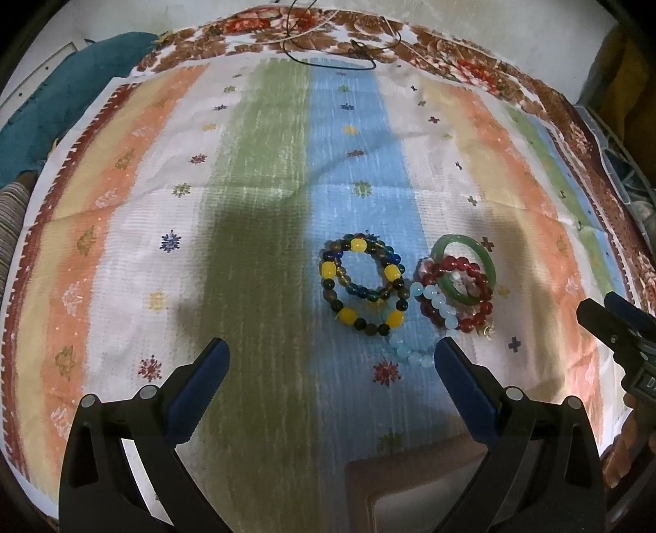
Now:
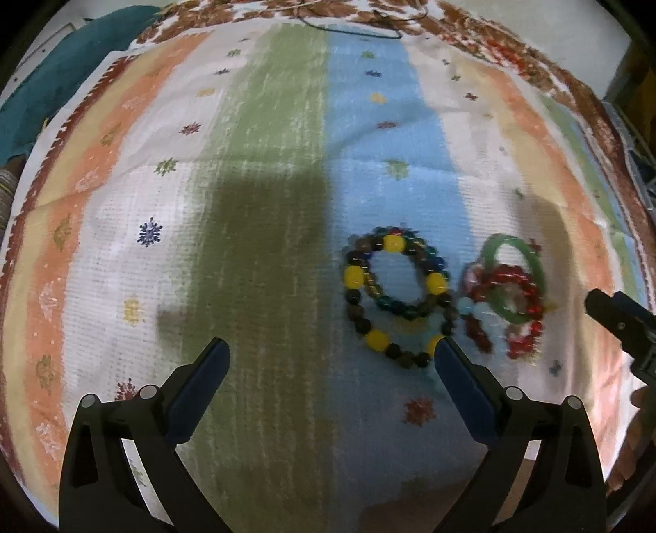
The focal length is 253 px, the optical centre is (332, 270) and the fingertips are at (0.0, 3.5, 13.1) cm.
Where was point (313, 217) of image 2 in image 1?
[298, 229]
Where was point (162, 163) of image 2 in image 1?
[178, 187]
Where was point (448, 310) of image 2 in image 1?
[401, 291]
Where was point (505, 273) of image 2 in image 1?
[451, 263]
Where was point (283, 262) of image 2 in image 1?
[277, 261]
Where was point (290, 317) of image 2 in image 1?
[283, 299]
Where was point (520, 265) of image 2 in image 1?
[466, 257]
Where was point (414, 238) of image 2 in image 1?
[375, 241]
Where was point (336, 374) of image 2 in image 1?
[317, 341]
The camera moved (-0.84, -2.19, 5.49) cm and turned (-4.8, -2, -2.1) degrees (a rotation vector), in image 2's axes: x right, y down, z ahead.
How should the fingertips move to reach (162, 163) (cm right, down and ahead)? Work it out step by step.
In image 1: (178, 187)
Lens distortion: too large to triangulate
Depth ~ 16.7 cm
Right of the camera ~ -14.6 cm
Down from the camera ~ -9.2 cm
Offset = (right, down, depth) - fingertips = (-14.6, -9.2, 16.7) - (0.0, 3.5, 13.1) = (-14.6, -12.7, 3.6) cm
Would closing now pinch that exact spot? no
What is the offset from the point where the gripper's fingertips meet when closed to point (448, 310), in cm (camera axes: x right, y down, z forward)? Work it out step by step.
In image 1: (401, 291)
Lens distortion: too large to triangulate
Depth ~ 14.3 cm
Right of the camera ~ 7.1 cm
Down from the camera ~ 2.5 cm
Offset = (right, down, depth) - fingertips = (7.1, 2.5, 14.3) - (0.0, 3.5, 13.1) = (7.1, -1.0, 1.2) cm
Would closing now pinch that exact spot? no
